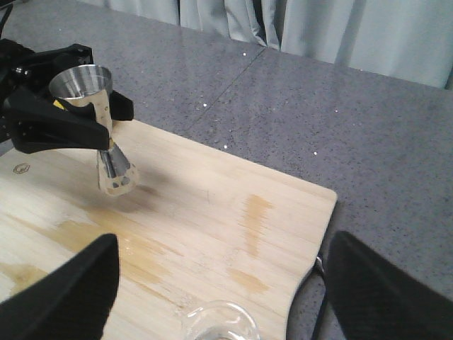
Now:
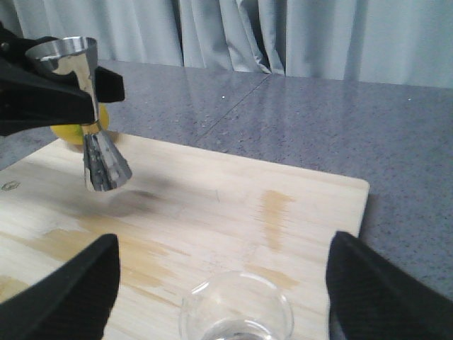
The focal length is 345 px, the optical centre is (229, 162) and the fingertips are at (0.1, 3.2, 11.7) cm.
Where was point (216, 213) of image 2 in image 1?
[207, 215]
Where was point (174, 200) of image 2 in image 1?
[171, 198]
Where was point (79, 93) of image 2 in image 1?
[97, 127]
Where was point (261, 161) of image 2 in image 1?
[248, 161]
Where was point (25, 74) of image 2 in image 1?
[48, 107]
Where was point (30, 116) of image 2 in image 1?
[51, 138]
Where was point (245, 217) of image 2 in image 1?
[231, 221]
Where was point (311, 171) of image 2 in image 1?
[290, 177]
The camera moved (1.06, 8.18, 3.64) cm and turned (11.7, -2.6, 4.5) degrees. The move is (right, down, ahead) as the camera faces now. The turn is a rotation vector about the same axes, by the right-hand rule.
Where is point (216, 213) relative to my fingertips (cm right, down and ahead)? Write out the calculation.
Same point in image 1: (207, 215)
Lens distortion: small
With the camera's turn undone = (207, 215) rotated by (-11.7, 2.6, -4.5) degrees = (229, 291)
Disparity in y = 291 - 213 = 78 px
Pixels from centre = 291 - 162 = 129 px
Depth = (focal length * move down - pixels from centre * move ahead) / disparity = (345 * 8.18 - 129 * 3.64) / 78 = (2822.1 - 469.56) / 78 = 2352.54 / 78 = 30.2 cm
Right of the camera = (x - centre x) * depth / focal length = (216 - 229) * 30.2 / 345 = -1.1 cm
Down from the camera = (y - centre y) * depth / focal length = (213 - 162) * 30.2 / 345 = 4.5 cm
Offset = (right, down, depth) - fingertips = (-1.1, 4.5, 30.2) - (0.1, 3.2, 11.7) = (-1.2, 1.3, 18.5) cm
Between the fingers? no
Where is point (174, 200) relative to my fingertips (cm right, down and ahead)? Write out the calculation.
Same point in image 1: (171, 198)
Lens distortion: small
With the camera's turn undone = (171, 198) rotated by (-11.7, 2.6, -4.5) degrees = (191, 275)
Disparity in y = 275 - 200 = 75 px
Pixels from centre = 275 - 162 = 113 px
Depth = (focal length * move down - pixels from centre * move ahead) / disparity = (345 * 8.18 - 113 * 3.64) / 75 = (2822.1 - 411.32) / 75 = 2410.78 / 75 = 32.1 cm
Right of the camera = (x - centre x) * depth / focal length = (174 - 229) * 32.1 / 345 = -5.1 cm
Down from the camera = (y - centre y) * depth / focal length = (200 - 162) * 32.1 / 345 = 3.5 cm
Offset = (right, down, depth) - fingertips = (-5.1, 3.5, 32.1) - (0.1, 3.2, 11.7) = (-5.2, 0.3, 20.4) cm
Between the fingers? no
